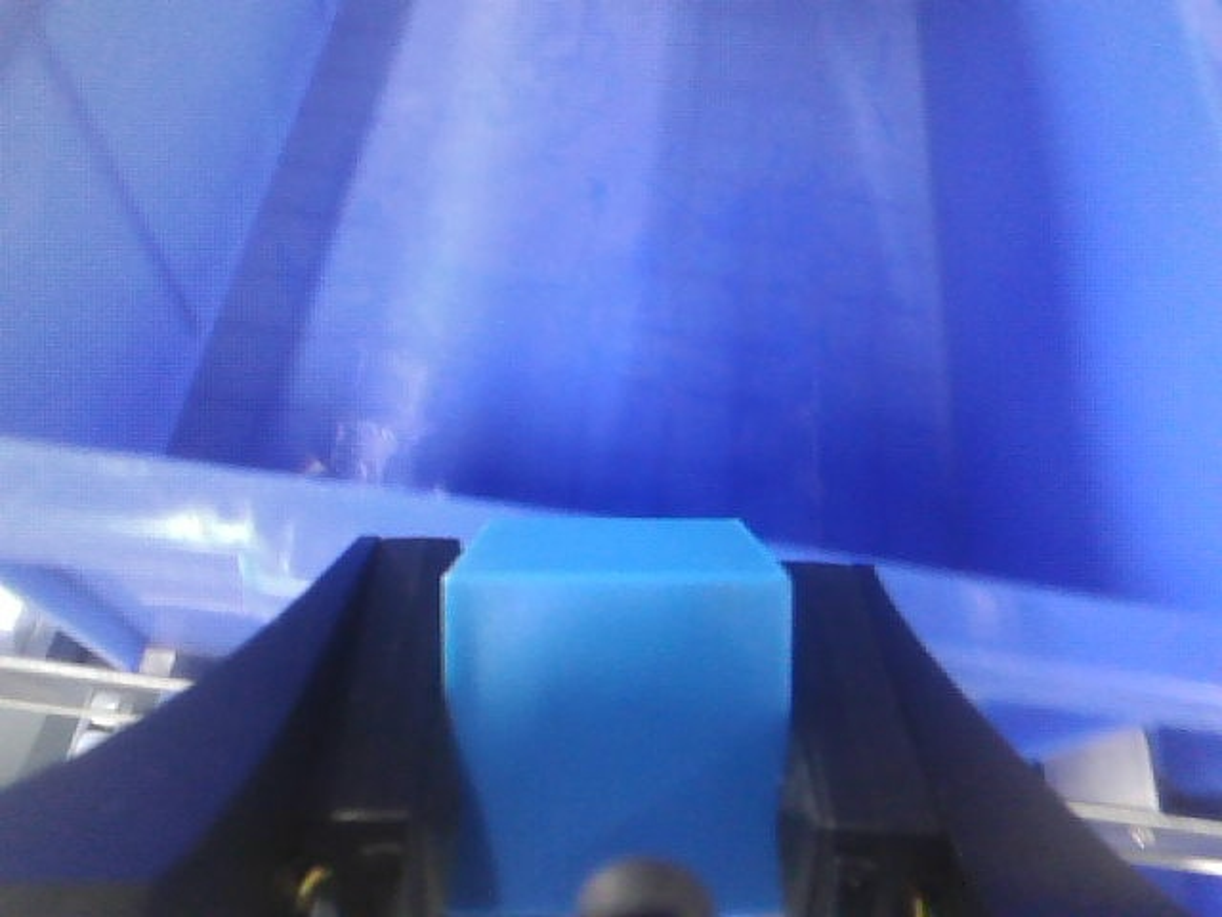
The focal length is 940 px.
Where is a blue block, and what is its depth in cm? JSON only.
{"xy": [617, 648], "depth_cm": 9.0}
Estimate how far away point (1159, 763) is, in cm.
31.5
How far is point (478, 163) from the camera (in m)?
0.442
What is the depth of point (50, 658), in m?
0.315
